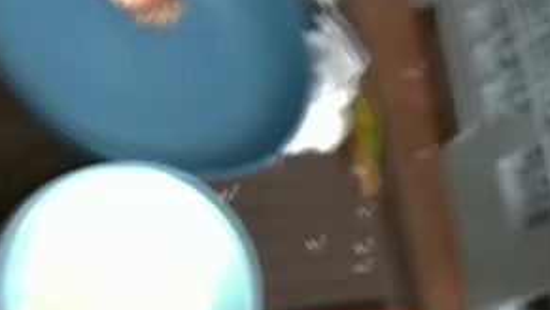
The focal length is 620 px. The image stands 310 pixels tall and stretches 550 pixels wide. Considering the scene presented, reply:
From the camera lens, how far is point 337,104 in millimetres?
407

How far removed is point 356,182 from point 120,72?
0.182 metres

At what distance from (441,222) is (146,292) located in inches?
10.56

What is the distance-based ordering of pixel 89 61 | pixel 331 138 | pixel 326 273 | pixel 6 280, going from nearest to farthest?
1. pixel 6 280
2. pixel 89 61
3. pixel 326 273
4. pixel 331 138

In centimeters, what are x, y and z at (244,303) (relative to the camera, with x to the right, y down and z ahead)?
(-1.5, 7.6, 31.2)

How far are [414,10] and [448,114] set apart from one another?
0.118 m

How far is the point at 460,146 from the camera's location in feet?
1.697

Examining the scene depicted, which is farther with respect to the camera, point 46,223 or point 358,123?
point 358,123

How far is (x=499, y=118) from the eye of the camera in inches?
19.38

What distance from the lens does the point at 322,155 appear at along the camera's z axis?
44.8 centimetres

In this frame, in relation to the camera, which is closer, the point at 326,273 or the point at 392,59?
the point at 326,273

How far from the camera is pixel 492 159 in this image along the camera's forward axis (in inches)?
19.26

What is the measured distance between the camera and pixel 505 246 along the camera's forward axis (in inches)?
18.10

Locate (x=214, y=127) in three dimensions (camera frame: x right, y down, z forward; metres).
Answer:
(-0.036, -0.016, 0.389)

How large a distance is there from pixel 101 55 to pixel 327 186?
17.0cm

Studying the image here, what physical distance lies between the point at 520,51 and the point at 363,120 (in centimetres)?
15.5

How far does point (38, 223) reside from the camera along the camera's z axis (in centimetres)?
28.5

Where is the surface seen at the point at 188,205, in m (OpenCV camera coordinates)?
(-0.043, 0.026, 0.318)

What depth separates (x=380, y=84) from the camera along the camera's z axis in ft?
1.710

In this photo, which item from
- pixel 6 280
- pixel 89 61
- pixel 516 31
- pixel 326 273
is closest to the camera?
pixel 6 280

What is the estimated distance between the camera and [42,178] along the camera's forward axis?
332 mm

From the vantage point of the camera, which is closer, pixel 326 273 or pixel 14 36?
pixel 14 36

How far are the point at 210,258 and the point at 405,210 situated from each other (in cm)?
20.5
